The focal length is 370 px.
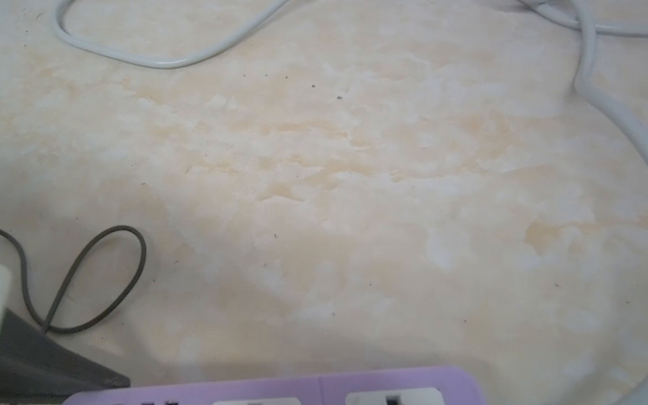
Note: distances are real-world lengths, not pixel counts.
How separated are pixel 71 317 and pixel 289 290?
0.110 metres

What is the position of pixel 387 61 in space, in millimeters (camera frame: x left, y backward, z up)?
(-41, -292, 92)

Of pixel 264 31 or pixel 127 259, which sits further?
pixel 264 31

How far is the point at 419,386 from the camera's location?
0.127 m

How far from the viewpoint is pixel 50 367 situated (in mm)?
105

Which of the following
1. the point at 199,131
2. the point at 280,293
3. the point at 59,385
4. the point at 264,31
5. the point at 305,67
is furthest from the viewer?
the point at 264,31

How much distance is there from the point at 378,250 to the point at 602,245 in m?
0.104

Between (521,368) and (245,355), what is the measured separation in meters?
0.115

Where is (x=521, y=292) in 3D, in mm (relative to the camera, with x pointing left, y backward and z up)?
(-88, -188, -40)

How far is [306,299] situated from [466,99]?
16.7 centimetres

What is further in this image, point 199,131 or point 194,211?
point 199,131

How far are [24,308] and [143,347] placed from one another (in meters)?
0.070

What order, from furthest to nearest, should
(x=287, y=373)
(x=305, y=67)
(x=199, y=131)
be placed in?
(x=305, y=67)
(x=199, y=131)
(x=287, y=373)

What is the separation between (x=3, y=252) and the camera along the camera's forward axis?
0.178 m

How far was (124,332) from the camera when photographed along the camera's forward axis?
0.523 ft

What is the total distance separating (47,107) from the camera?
25.4 cm

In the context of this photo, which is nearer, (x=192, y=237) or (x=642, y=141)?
(x=192, y=237)

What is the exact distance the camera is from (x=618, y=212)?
0.717ft

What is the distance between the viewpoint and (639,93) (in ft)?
0.901

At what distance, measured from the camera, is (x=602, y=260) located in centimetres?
20.1

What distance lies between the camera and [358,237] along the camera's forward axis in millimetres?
200

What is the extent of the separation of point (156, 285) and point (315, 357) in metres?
0.086

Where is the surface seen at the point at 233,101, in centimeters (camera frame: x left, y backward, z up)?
(6.5, -26.2, 6.5)
